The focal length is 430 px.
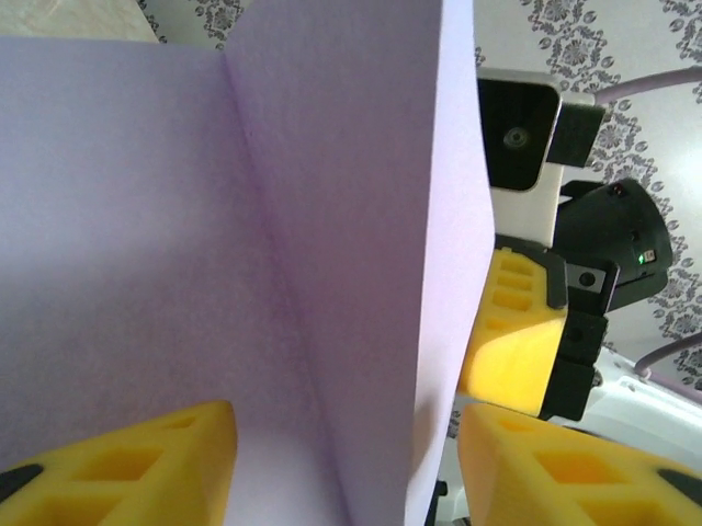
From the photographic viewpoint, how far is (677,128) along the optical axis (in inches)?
21.56

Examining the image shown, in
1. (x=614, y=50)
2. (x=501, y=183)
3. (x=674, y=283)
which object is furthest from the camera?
(x=674, y=283)

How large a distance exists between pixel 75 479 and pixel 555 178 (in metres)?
0.178

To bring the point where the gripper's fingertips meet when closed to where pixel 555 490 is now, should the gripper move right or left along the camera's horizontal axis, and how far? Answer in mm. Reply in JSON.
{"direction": "right", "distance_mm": 28}

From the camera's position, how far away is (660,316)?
62.9cm

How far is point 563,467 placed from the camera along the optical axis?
0.236ft

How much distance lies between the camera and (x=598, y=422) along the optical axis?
0.312 meters

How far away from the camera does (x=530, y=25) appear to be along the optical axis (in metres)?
0.555

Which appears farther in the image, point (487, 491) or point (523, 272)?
point (523, 272)

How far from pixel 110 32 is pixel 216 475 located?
0.592 m

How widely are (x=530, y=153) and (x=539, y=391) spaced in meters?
0.093

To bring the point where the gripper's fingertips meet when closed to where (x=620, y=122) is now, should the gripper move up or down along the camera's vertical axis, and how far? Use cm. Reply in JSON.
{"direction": "up", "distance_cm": 22.4}

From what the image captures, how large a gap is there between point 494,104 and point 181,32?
0.666 metres

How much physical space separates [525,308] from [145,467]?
0.355 feet

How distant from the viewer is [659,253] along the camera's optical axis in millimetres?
224

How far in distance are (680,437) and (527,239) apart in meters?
0.258

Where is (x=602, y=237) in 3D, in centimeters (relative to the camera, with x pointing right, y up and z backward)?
(13.8, 1.6, -22.9)

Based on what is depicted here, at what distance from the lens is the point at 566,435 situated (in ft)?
0.243

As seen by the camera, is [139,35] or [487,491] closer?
[487,491]

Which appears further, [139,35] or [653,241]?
[139,35]

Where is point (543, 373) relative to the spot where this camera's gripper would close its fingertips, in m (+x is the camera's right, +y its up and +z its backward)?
(0.057, 0.003, -0.030)

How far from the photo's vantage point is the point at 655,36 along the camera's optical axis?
526 millimetres

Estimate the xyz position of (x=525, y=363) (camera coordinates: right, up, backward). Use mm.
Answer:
(51, -27, -120)

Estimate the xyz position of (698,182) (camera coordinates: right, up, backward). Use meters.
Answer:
(0.467, 0.111, -0.562)

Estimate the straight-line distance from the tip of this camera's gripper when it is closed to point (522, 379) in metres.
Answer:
0.057

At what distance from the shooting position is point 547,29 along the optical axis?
55.1 centimetres

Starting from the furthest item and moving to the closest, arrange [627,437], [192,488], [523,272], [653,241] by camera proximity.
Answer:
[627,437], [653,241], [523,272], [192,488]
